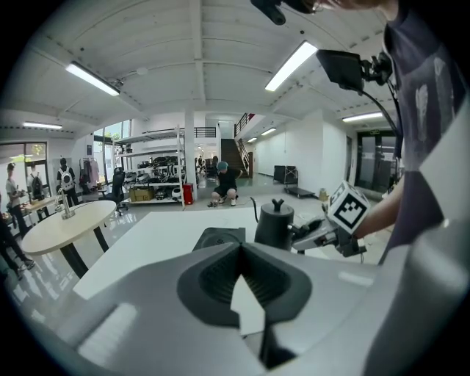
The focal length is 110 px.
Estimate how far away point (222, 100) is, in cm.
261.5
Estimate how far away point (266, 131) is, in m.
4.584
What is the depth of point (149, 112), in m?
2.298
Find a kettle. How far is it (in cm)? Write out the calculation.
Position in the image: (275, 225)
Opposite edges: (258, 219), (289, 225)
Span in pixels = sqrt((289 - 258)^2 + (225 - 219)^2) = 32 px
Actual span ≈ 8.5 cm
Distance = focal length * actual span / span in pixels = 110 * 8.5 / 32 = 29.2 cm
